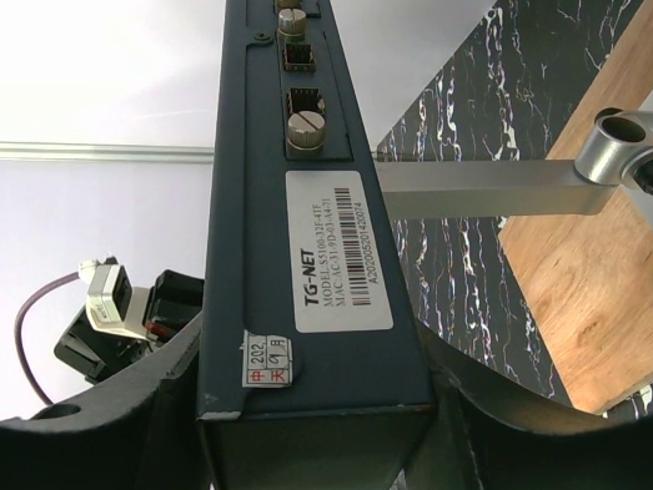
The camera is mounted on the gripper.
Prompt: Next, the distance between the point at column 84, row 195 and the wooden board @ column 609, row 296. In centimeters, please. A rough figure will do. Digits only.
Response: 99

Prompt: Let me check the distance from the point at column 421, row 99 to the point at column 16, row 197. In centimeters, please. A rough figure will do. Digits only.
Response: 84

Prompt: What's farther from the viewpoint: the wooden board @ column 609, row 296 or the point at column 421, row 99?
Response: point at column 421, row 99

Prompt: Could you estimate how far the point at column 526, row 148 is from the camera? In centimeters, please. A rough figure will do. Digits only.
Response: 55

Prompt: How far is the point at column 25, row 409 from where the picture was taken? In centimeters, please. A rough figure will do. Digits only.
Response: 95

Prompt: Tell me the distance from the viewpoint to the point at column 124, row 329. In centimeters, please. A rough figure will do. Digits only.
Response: 48

